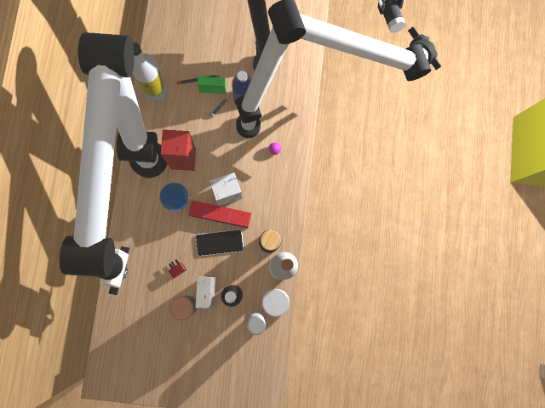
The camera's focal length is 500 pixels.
- Distance of the spot at (482, 304) from the lens (m)?
= 2.52
- What's the distance to the box at (211, 85) from the camera position (m)?
= 1.57
- I need to know if the jar at (270, 240) is closer than 3 metres to the camera.
= yes
